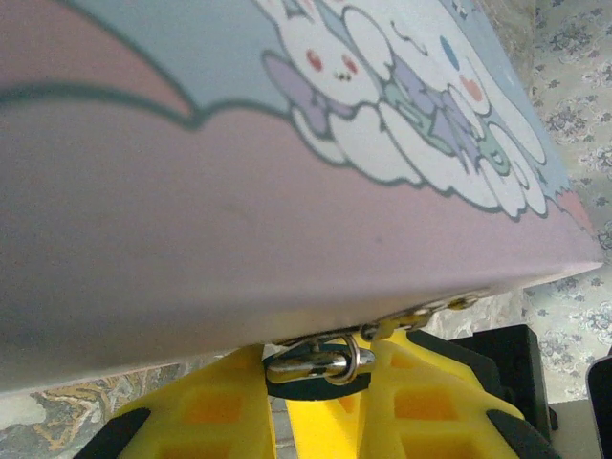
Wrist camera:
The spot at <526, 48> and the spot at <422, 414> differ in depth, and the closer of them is the spot at <422, 414>.
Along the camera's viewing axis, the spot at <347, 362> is 7.9 cm out.
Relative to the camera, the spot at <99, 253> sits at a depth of 3.1 cm.
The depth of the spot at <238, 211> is 4.0 cm.
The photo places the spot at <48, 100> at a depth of 3.2 cm.
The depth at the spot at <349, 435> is 10.1 cm.
